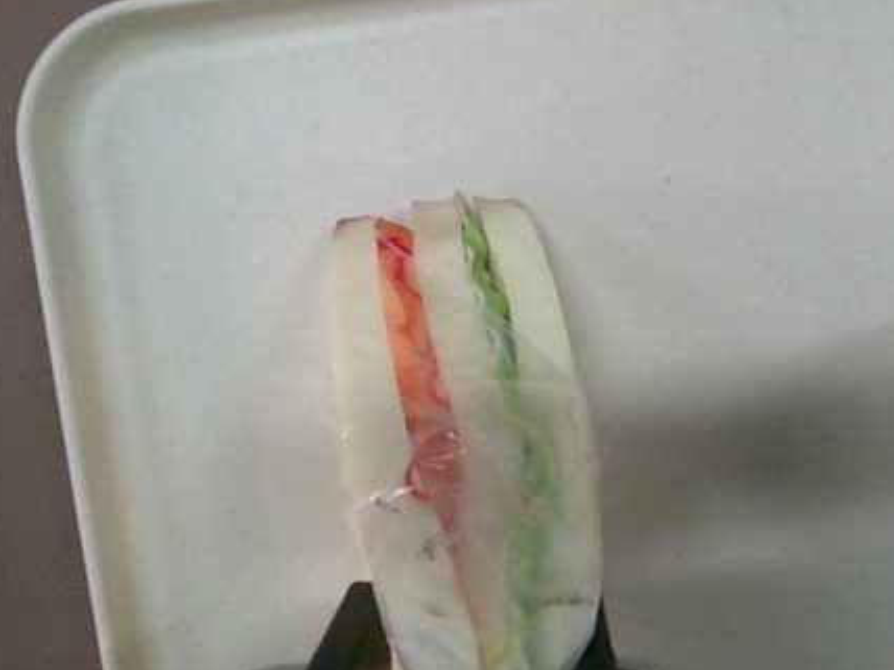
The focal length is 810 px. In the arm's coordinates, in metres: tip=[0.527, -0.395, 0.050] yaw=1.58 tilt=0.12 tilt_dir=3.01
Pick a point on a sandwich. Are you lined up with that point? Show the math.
Sandwich: at (456, 483)
Where the gripper would land: (466, 584)
Gap right in the image ≈ 0.000 m
Gap up in the image ≈ 0.028 m
Image right, in the arm's axes = (cos(yaw), sin(yaw)) = (cos(1.58), sin(1.58)) = (-0.009, 1.000)
Image up, in the arm's axes = (-sin(yaw), cos(yaw)) = (-1.000, -0.009)
Move = gap right × image right + gap up × image up = 0.000 × (-0.009, 1.000) + 0.028 × (-1.000, -0.009) = (-0.028, 0.000) m
Target = tip + move = (0.527, -0.395) + (-0.028, 0.000) = (0.499, -0.395) m
Distance to move = √((-0.028)² + 0.000²) = 0.028 m
Lined up (within 0.02 m)? 0.028 ≥ 0.02, so no
